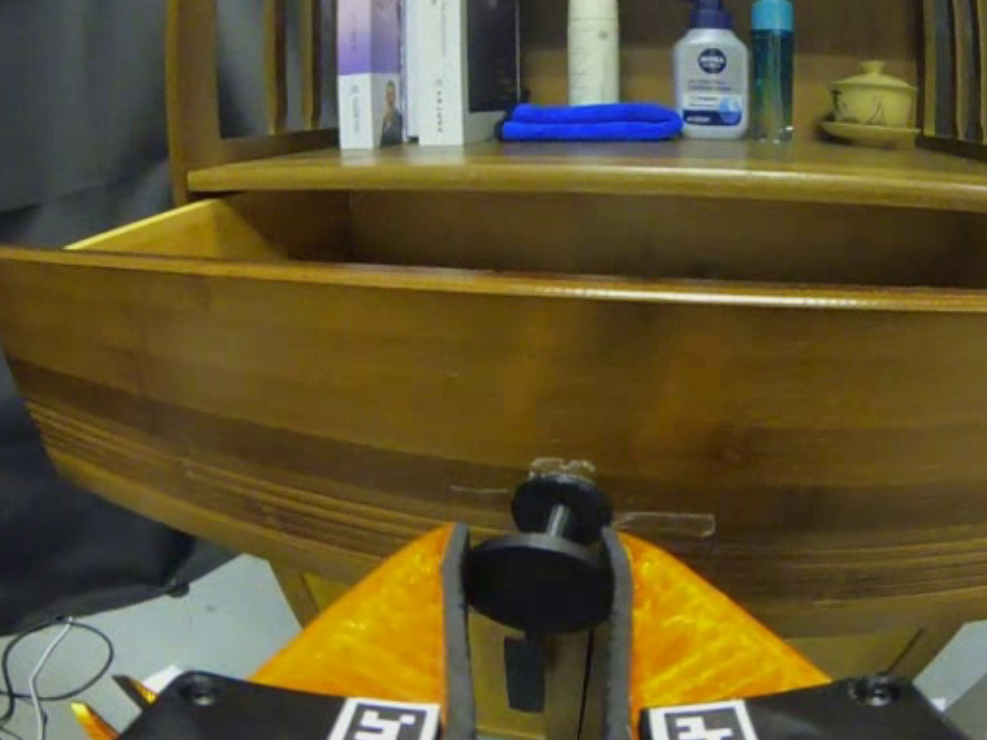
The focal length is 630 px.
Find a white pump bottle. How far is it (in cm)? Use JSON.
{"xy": [592, 28], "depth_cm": 48.7}
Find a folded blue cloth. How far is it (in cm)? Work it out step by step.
Pixel: (590, 122)
Opposite edges: (503, 122), (682, 122)
Size in the image = 682 - 503 = 179 px
Physical size: about 13.6 cm
Distance from the camera = focal length * physical size / size in the image = 630 * 13.6 / 179 = 47.9 cm
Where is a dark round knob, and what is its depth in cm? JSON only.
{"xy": [545, 569], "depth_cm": 12.8}
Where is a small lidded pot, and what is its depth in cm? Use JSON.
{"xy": [872, 101], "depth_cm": 45.1}
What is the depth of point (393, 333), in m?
0.161
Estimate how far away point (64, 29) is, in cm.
64.7
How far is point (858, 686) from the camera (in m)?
0.066
